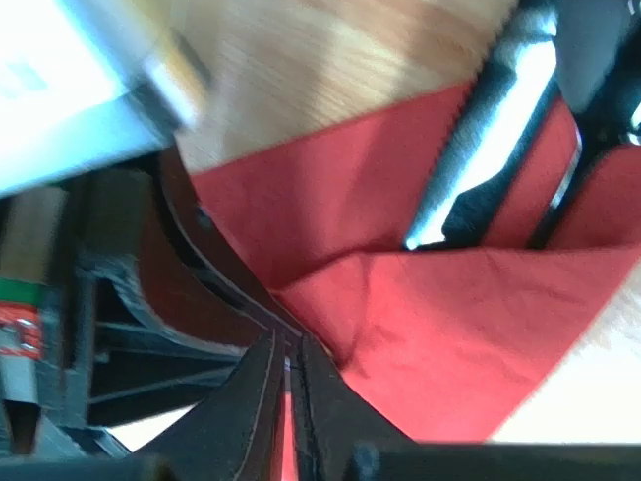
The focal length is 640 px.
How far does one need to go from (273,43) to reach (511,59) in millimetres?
68

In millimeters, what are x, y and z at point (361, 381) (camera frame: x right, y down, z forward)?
(13, 44, 199)

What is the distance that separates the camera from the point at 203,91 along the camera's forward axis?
7.7 cm

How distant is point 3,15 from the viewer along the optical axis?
0.211 feet

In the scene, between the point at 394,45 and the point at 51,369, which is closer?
the point at 51,369

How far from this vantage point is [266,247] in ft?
0.69

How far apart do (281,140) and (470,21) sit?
2.62 inches

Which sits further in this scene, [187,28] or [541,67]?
[541,67]

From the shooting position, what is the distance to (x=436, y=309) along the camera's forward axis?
0.17 m

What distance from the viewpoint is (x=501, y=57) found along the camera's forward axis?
0.14m

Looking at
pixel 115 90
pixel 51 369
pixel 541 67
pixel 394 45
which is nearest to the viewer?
pixel 115 90

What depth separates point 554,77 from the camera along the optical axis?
139 millimetres

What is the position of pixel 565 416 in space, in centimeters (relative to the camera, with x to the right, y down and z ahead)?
(6.7, 4.8, 17.4)

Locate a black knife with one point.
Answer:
[495, 130]

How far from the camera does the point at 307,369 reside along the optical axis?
0.12m

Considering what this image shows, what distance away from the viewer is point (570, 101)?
0.14m

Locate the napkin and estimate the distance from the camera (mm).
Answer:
[465,307], 168 mm

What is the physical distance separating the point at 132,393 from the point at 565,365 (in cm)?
11.6

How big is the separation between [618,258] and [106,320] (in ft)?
0.37
